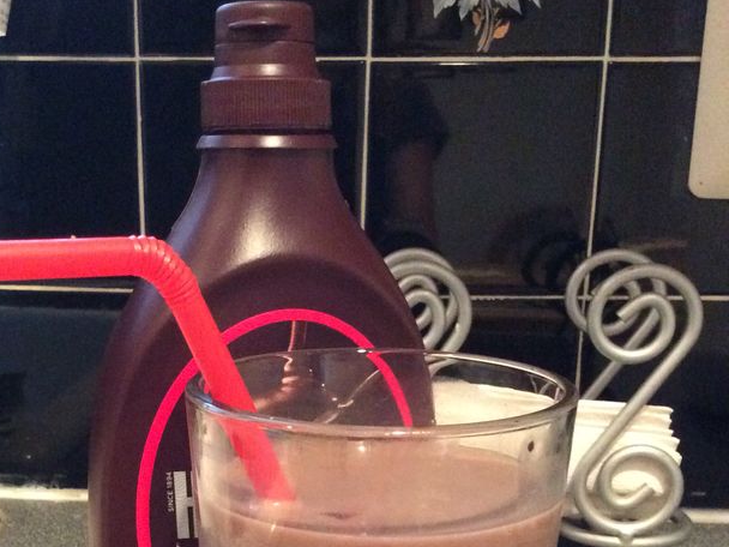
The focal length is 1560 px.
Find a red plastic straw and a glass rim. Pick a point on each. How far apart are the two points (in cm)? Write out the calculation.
Red plastic straw: pixel (107, 265), depth ≈ 36.1 cm
Glass rim: pixel (393, 430), depth ≈ 35.9 cm
Difference in the image plane ≈ 7.6 cm
Depth difference = 36.1 − 35.9 = 0.2 cm
Straight-line distance = √(difference in the image plane² + depth difference²) = √(7.6² + 0.2²) = 7.6 cm
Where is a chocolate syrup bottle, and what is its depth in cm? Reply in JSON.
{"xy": [257, 301], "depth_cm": 43.2}
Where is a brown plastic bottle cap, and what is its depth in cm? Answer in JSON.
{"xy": [265, 71], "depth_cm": 42.4}
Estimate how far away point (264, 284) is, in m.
0.431
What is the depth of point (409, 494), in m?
0.371
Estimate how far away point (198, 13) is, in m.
0.633
